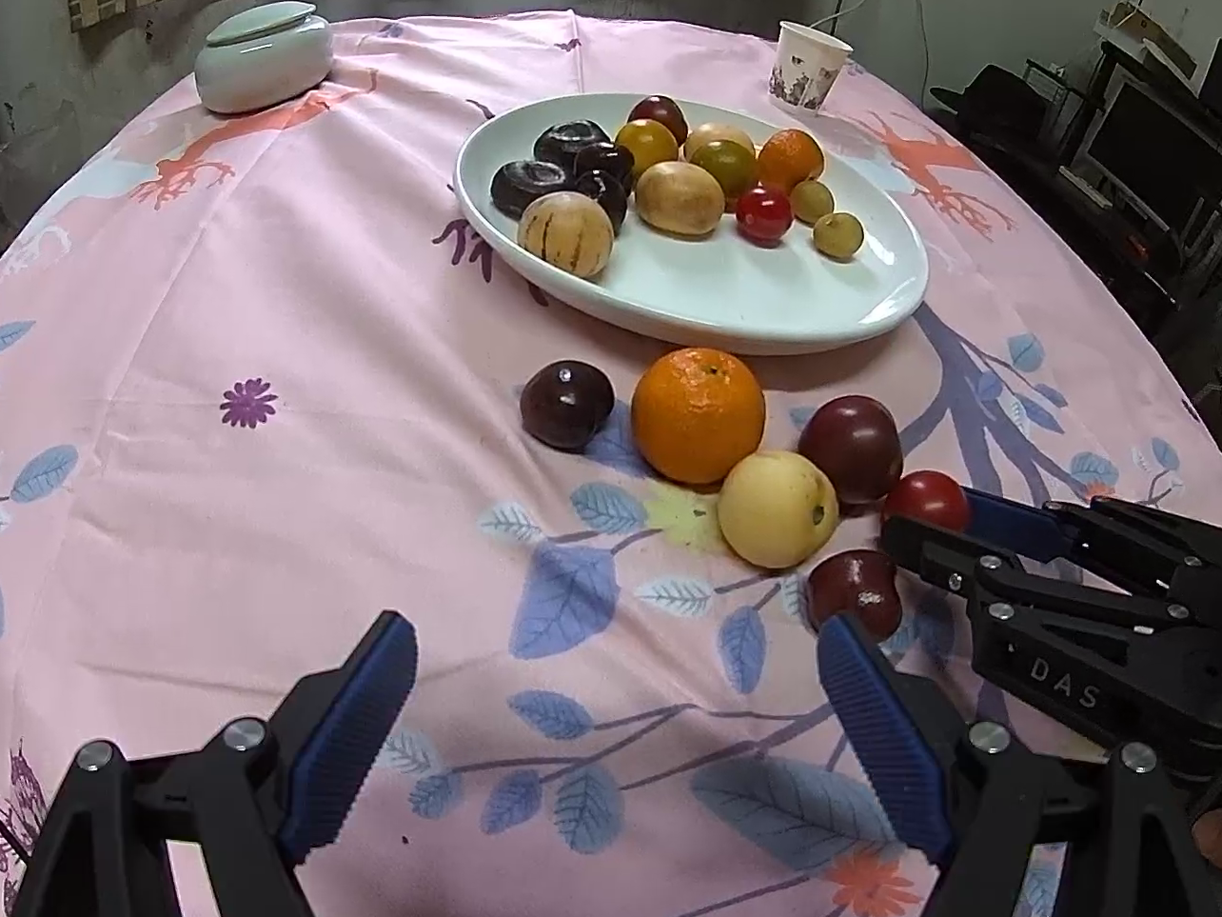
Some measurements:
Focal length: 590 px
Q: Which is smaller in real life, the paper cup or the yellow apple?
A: yellow apple
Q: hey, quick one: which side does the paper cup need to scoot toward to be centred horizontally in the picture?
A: left
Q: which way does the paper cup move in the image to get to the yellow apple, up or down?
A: down
